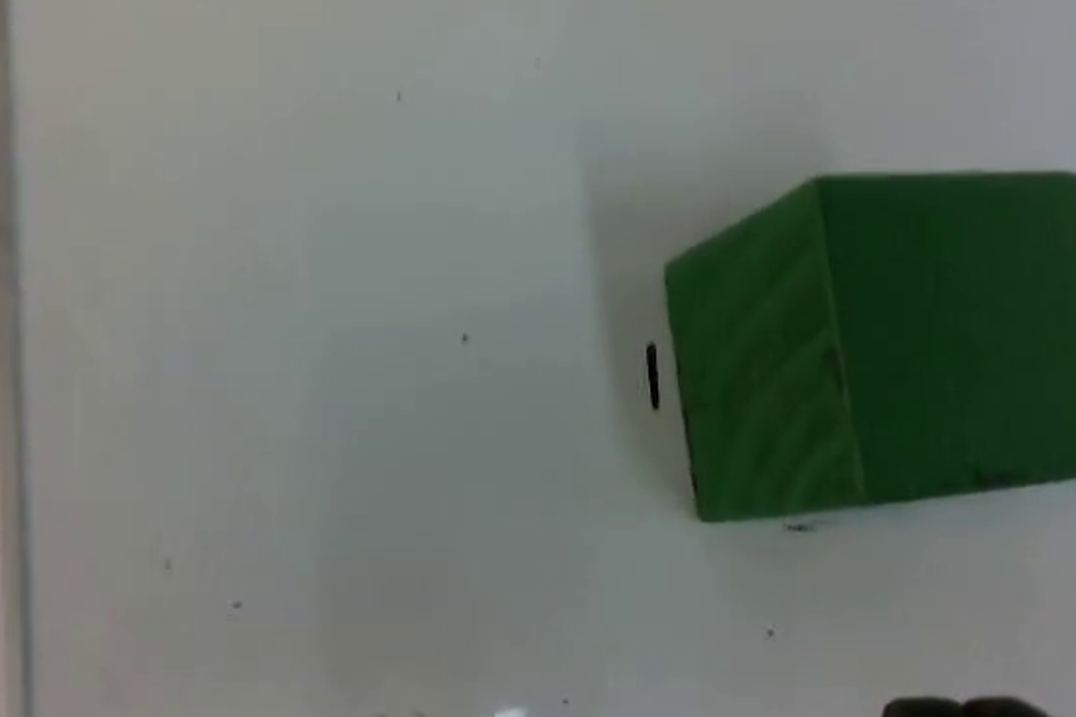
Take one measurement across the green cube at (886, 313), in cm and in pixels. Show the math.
True span ≈ 4.6 cm
Endpoints: (868, 175), (912, 499)
Span in pixels = √((912 - 868)² + (499 - 175)²) = 327 px
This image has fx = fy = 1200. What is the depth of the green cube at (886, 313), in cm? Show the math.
Distance = focal length × true span / span in pixels = 1200 × 4.6 / 327 = 16.9 cm
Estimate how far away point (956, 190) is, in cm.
17.3
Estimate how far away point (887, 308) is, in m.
0.168
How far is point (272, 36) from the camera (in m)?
0.205
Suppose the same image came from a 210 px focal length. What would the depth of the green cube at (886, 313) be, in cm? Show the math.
Distance = focal length × true span / span in pixels = 210 × 4.6 / 327 = 3.0 cm
